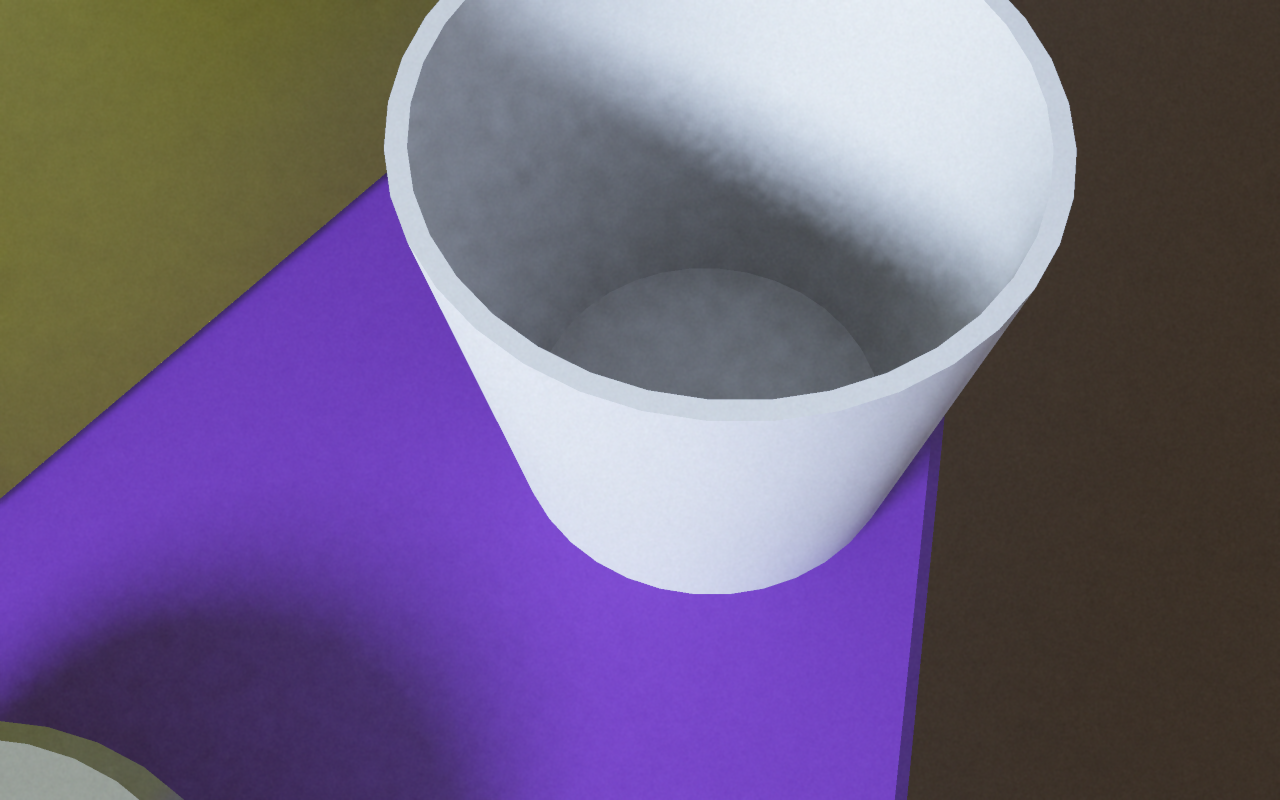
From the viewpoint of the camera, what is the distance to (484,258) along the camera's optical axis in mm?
274

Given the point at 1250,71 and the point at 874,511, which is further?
the point at 1250,71

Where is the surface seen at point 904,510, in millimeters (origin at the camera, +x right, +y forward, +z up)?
(43, 297, -18)

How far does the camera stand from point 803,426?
220 mm

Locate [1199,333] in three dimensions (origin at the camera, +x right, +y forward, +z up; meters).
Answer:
(0.437, 1.421, 0.052)

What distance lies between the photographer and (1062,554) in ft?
4.33

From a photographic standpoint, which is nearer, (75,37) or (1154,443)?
(75,37)

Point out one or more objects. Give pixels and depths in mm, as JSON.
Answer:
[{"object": "cup", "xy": [726, 251], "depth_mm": 314}]

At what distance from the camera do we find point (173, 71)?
267 mm

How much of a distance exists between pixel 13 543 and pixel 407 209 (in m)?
0.10

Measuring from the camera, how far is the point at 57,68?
248 mm

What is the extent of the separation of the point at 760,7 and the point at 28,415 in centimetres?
13.1

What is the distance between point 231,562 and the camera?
29.1cm

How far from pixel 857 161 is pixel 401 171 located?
0.08 m

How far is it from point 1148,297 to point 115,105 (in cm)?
127.1

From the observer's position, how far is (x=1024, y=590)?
4.280ft

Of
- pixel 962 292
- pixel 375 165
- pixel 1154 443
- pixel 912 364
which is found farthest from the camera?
pixel 1154 443

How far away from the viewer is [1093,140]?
1521 mm
